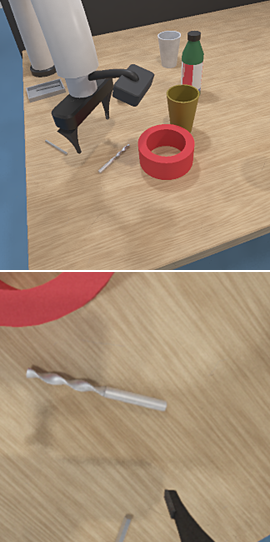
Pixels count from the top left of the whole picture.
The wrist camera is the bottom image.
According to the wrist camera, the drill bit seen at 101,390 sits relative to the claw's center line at 5 cm up.
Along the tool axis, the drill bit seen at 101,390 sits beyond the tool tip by 4 cm.
